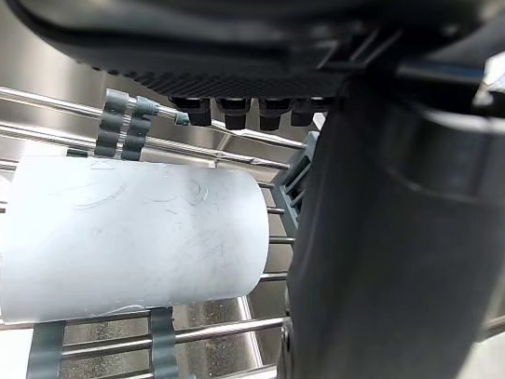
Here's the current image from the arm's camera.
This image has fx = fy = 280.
How wide is the cup from the gripper's point of view? -> 6.4 centimeters or so.
